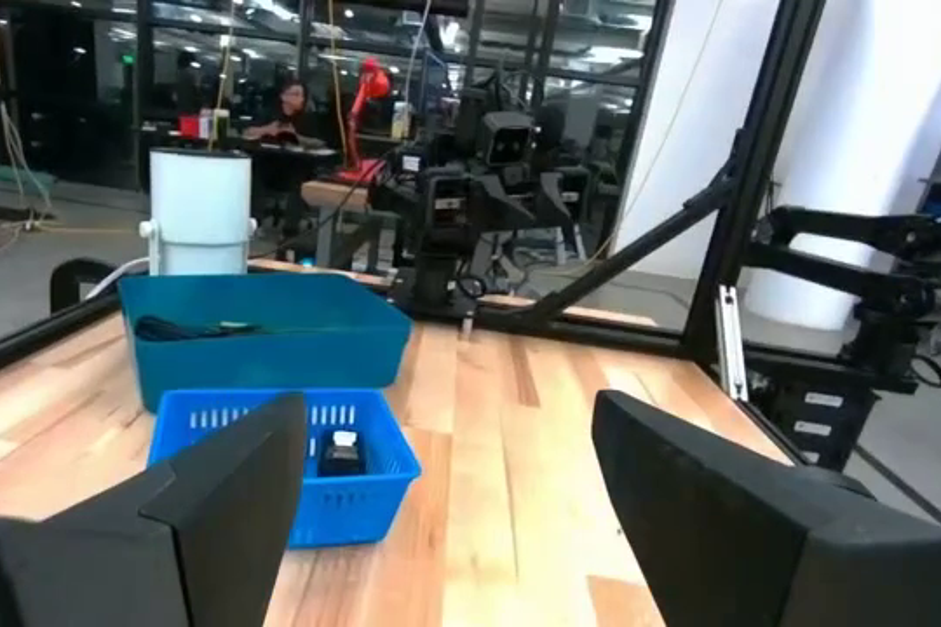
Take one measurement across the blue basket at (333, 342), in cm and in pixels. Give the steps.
True span ≈ 25.3 cm
Edge pixels: (132, 344), (406, 317)
Span in pixels = √((406 - 132)² + (344 - 317)²) = 275 px
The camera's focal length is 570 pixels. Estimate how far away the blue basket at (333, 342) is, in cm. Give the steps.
Depth = focal length · true span / span in pixels = 570 · 25.3 / 275 = 52.4 cm
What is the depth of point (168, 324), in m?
0.592
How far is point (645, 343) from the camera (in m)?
0.769
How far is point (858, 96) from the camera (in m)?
3.372
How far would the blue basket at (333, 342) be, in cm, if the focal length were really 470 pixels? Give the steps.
Depth = focal length · true span / span in pixels = 470 · 25.3 / 275 = 43.2 cm
